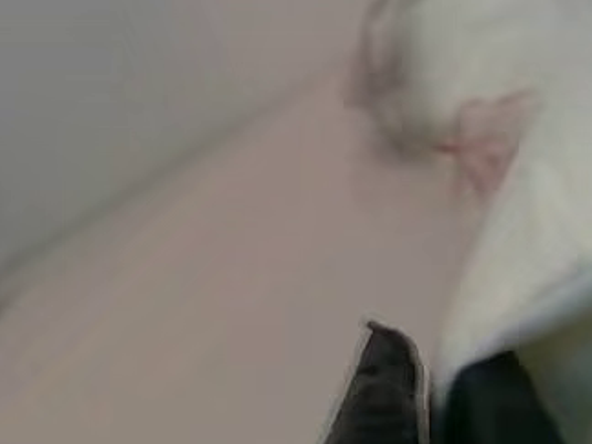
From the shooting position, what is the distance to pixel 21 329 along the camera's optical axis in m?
0.907

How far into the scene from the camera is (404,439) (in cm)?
7.3

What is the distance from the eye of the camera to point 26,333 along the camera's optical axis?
87.8cm

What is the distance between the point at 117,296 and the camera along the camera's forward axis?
762 millimetres

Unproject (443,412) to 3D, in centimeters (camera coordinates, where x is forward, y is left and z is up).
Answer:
(8.2, -1.7, -2.2)

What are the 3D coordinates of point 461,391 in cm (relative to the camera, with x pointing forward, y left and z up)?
(8.1, -1.8, -1.9)

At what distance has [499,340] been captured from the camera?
0.277 ft

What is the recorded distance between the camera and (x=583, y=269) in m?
0.080

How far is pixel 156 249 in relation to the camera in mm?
815

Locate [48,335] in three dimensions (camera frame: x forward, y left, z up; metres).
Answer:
(0.810, 0.263, -0.122)

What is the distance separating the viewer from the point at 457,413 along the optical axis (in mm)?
80

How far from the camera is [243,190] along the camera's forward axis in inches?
30.80
